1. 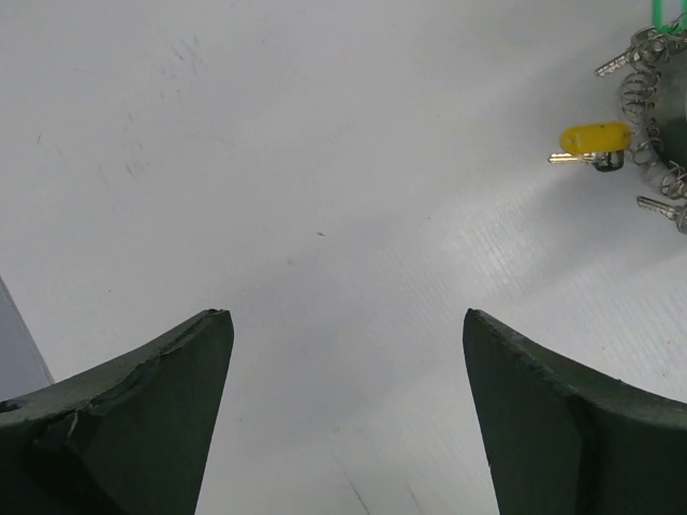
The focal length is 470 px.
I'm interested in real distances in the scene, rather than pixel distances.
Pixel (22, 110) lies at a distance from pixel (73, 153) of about 7 centimeters.
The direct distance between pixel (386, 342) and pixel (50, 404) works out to 33 centimeters.
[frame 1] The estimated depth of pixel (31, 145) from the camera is 45 centimeters.
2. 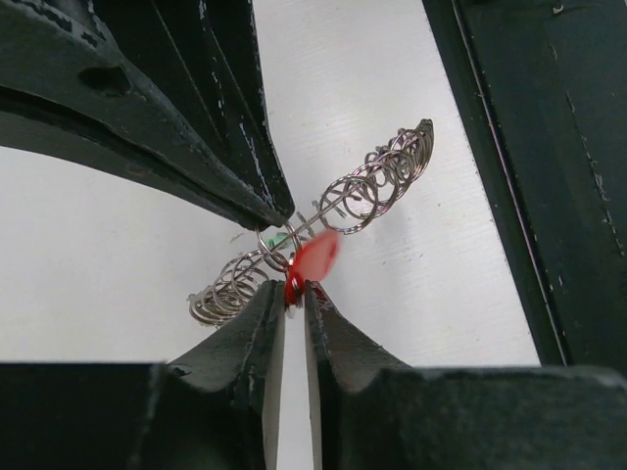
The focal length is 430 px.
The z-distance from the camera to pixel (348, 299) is 40 centimeters.
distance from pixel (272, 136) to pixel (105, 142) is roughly 33 centimeters
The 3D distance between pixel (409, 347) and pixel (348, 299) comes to 7 centimeters.
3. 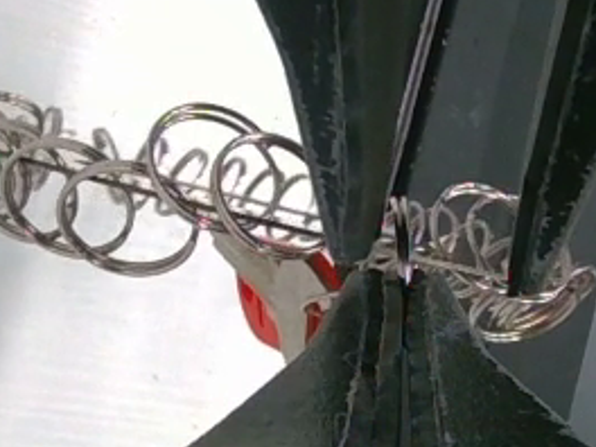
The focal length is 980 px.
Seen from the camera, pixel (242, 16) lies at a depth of 38 centimeters.
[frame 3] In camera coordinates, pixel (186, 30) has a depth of 37 centimeters.
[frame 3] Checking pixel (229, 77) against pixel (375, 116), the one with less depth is pixel (375, 116).
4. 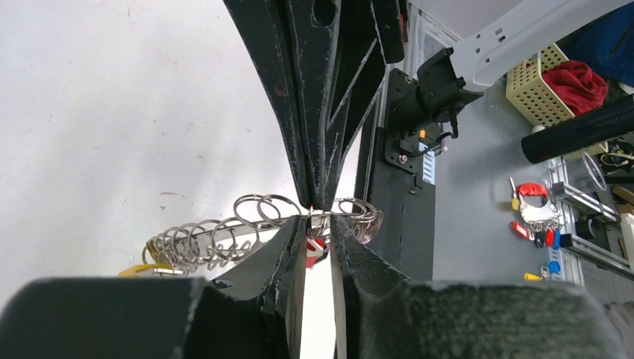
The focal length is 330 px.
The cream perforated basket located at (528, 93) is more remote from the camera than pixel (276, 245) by 63 centimeters.
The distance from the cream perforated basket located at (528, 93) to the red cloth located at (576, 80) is 14 centimeters.
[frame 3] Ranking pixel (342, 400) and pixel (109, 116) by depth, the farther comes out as pixel (109, 116).
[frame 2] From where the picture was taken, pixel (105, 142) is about 10 centimeters away.
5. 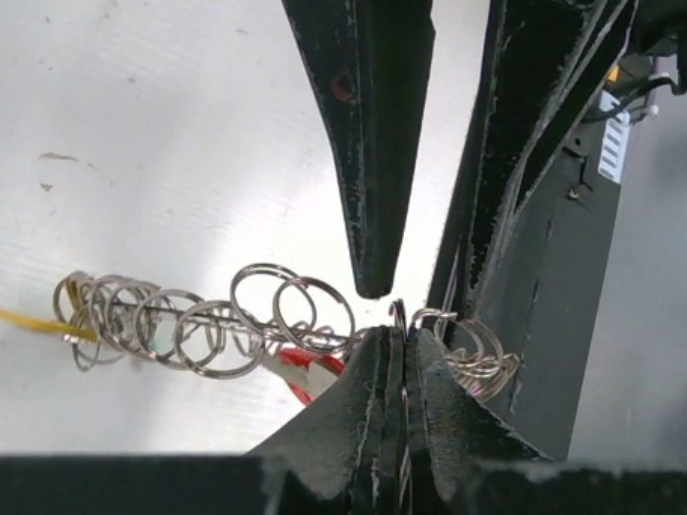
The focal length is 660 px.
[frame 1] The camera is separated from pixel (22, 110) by 46 centimeters.
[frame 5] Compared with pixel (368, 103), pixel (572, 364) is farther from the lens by 37 centimeters.
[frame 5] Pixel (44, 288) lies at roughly 34 centimeters from the camera.
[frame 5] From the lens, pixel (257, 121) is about 39 centimeters away.
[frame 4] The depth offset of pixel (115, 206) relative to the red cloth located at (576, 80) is -44 centimeters.
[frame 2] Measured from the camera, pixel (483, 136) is 40 centimeters away.
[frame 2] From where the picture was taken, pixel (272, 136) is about 42 centimeters away.
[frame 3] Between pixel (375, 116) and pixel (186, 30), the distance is 26 centimeters.
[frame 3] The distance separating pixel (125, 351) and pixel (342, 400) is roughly 29 centimeters.
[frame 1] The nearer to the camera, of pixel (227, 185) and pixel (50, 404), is pixel (50, 404).
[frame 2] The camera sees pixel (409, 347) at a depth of 38 centimeters.
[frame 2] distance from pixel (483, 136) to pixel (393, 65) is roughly 11 centimeters
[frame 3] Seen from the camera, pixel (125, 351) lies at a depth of 37 centimeters.
